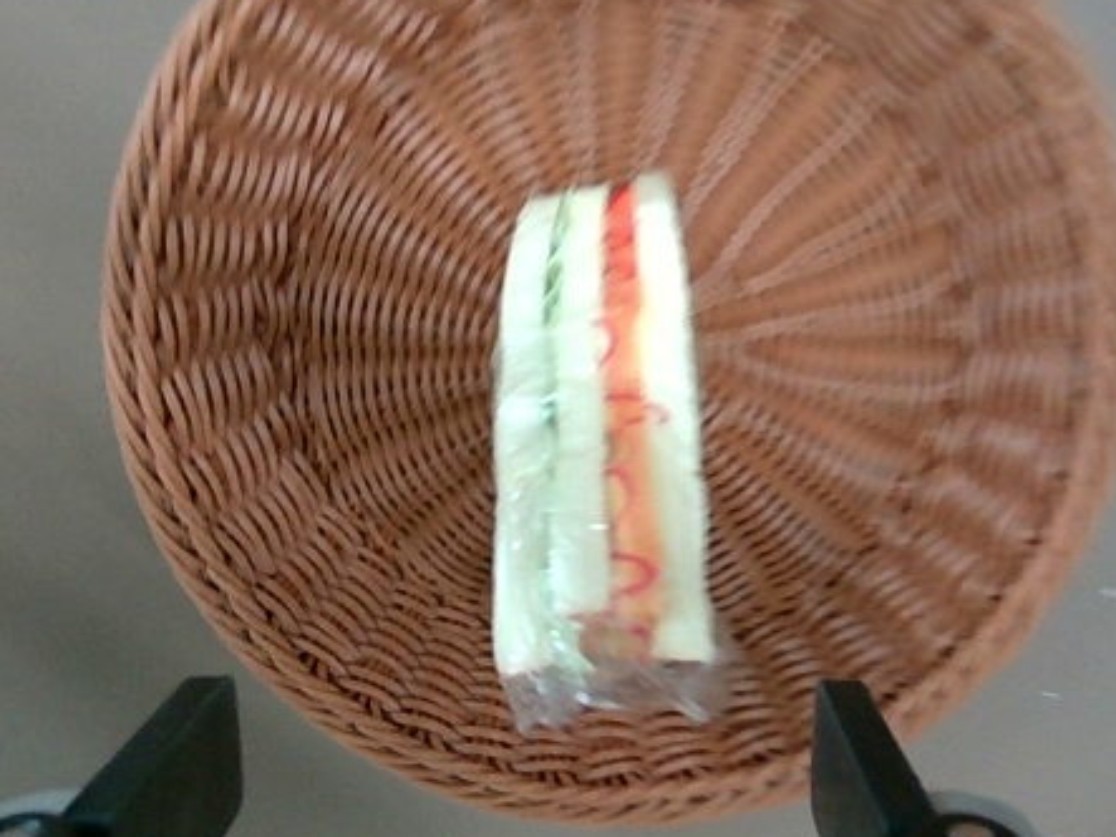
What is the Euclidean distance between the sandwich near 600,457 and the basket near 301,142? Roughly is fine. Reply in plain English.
roughly 145 mm
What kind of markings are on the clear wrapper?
There are curly red markings running along it.
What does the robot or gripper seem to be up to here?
It seems to be picking up or placing a wrapped sandwich in a basket.
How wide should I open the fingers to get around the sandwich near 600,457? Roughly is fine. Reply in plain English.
Probably around 50 mm.
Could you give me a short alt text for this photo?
A wrapped sandwich lies in a round brown wicker basket, seen from above between two dark gripper fingers.
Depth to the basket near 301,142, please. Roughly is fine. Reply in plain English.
Looks like 297 mm.
